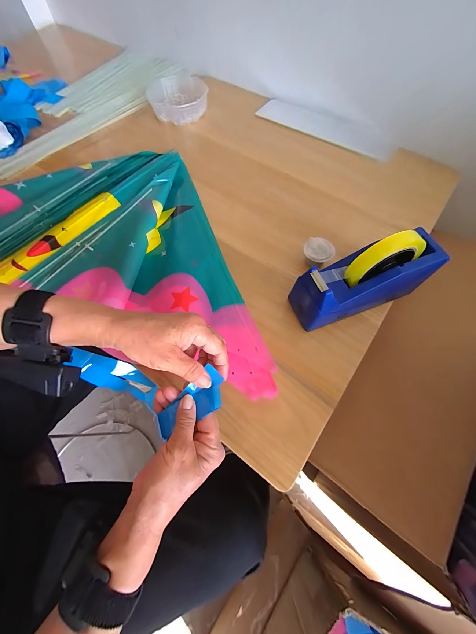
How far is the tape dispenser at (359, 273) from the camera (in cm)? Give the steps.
Edge pixels: (291, 308), (441, 248)
True span ≈ 23.4 cm
Span in pixels = √((441 − 291)² + (308 − 248)²) = 162 px
Focal length ≈ 240 px
Depth = focal length × true span ÷ span in pixels = 240 × 23.4 ÷ 162 = 34.7 cm
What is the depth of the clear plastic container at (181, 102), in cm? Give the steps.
Edge pixels: (147, 98), (207, 98)
True span ≈ 16.4 cm
Span in pixels = 207 − 147 = 60 px
Depth = focal length × true span ÷ span in pixels = 240 × 16.4 ÷ 60 = 65.6 cm
